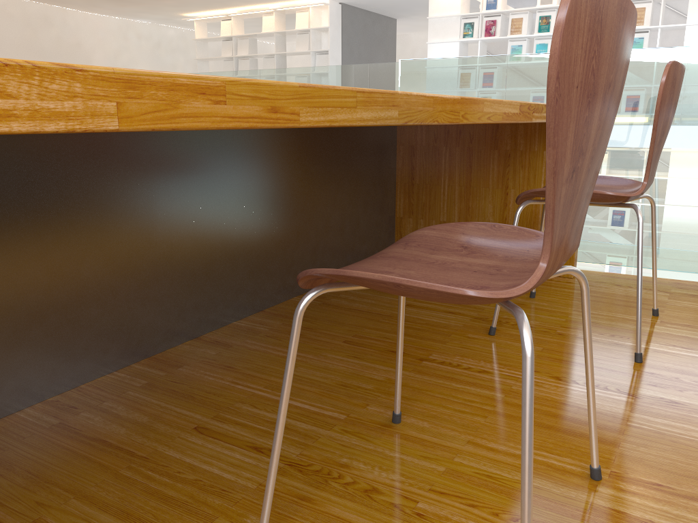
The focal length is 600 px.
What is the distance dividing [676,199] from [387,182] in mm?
1044

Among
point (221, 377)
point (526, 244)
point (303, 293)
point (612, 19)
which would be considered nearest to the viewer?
point (612, 19)

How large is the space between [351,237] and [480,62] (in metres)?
0.84

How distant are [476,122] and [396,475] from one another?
2.18ft

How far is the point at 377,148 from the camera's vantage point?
2.32 meters

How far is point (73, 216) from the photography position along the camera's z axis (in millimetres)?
1258

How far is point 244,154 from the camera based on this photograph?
1.68 meters

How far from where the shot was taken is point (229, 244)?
1.67 meters

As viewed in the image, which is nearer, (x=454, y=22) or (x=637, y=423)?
(x=637, y=423)

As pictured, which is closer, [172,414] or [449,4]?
[172,414]

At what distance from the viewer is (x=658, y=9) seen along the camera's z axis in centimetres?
885

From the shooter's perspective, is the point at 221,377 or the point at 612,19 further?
the point at 221,377

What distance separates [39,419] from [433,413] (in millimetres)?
768

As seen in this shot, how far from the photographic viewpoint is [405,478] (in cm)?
98

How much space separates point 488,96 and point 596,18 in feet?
6.05

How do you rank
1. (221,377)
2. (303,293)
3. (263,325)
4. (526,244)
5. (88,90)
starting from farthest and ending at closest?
(303,293) → (263,325) → (221,377) → (526,244) → (88,90)

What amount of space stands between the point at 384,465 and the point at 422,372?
40cm

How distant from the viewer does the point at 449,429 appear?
1.13 metres

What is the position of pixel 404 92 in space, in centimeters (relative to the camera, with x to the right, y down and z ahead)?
(8, -25, 89)

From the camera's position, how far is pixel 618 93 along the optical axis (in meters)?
0.71

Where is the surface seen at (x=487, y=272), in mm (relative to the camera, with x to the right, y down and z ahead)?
(184, 15, 807)

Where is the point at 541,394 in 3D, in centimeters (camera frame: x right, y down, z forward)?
(41, 28, 127)

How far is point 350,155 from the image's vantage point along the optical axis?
2.16 meters
